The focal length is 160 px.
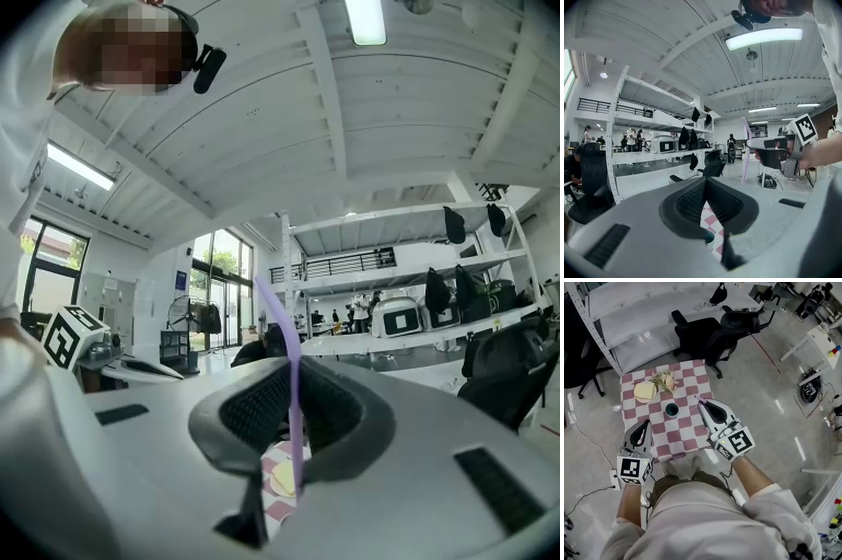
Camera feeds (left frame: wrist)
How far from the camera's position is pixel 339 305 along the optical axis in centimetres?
640.8

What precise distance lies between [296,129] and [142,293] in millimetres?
3484

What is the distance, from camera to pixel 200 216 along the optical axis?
2381mm

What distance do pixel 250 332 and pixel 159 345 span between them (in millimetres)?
3415

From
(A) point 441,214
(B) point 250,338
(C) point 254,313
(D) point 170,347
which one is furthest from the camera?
(C) point 254,313

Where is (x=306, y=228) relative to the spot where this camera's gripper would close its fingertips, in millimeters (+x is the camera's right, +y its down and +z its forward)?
(181, -418, 1010)

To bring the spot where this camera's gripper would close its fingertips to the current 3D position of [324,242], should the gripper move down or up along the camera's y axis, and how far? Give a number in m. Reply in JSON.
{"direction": "up", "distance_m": 0.379}

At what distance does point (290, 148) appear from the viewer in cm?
143.0

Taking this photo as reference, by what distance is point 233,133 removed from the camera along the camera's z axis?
123.0cm

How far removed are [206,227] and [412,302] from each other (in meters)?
2.651

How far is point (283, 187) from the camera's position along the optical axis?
192.8 cm

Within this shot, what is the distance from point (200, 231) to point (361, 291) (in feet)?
7.897

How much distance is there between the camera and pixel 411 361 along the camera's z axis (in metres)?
2.067

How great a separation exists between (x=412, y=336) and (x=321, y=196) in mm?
1688

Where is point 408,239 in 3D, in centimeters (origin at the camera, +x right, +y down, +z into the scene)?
(121.7, -39.6, 128.1)

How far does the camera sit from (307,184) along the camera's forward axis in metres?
1.800

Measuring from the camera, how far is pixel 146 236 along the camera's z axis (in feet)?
9.392

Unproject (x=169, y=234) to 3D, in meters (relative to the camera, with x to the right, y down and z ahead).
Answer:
(-2.079, -0.832, 2.761)

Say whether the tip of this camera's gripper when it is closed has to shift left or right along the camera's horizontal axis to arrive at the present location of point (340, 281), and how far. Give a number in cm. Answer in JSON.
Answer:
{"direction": "right", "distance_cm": 36.5}

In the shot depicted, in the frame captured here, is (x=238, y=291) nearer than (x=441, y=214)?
No

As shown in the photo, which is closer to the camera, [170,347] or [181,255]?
[170,347]

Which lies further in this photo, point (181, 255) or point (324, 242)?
point (181, 255)

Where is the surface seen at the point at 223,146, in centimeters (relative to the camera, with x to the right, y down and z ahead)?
(-60.2, -132.0, 136.2)

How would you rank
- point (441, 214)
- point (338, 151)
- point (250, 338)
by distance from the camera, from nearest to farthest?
point (441, 214), point (338, 151), point (250, 338)

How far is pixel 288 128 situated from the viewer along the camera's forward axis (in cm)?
120.2

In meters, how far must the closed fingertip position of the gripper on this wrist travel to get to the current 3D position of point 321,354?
0.926

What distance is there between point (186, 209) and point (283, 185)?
1.500m
